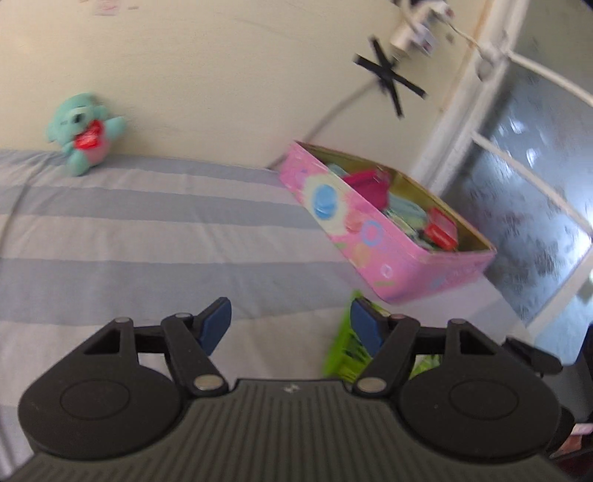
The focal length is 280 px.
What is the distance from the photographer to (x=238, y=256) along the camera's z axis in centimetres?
24.8

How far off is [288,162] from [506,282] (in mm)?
568

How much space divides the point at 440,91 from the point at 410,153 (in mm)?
186

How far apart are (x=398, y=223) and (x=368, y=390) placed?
294 mm

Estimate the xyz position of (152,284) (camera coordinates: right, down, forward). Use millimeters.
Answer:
(-101, 33, 184)

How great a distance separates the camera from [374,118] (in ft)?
1.67

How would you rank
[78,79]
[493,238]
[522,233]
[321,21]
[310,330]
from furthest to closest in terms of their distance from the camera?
[493,238] → [522,233] → [321,21] → [78,79] → [310,330]

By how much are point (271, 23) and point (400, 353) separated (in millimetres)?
424

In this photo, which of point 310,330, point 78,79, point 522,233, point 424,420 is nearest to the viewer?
point 424,420

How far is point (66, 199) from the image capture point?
21.0cm

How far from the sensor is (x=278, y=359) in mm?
175

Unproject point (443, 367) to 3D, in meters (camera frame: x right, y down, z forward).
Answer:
(0.041, 0.034, 0.059)

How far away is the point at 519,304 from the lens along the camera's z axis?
1.530 ft

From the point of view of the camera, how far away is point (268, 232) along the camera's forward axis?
0.979 ft

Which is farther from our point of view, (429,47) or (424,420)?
(429,47)

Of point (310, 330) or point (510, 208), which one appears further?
point (510, 208)

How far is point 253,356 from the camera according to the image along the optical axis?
17.0 centimetres

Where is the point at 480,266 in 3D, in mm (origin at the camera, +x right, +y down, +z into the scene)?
(310, 44, 369)

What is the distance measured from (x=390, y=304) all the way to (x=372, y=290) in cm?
2.4

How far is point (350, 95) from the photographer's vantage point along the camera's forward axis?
0.45 m

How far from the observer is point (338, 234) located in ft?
1.08

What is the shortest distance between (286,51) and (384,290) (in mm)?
362

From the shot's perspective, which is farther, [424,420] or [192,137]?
[192,137]
